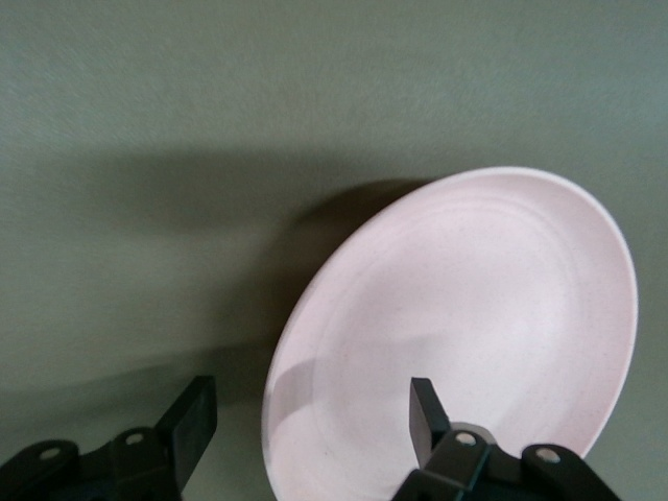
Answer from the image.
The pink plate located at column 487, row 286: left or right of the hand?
right
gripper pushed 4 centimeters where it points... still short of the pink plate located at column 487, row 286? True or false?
true
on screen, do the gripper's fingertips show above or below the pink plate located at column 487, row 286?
below
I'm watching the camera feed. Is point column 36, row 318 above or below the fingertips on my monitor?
above
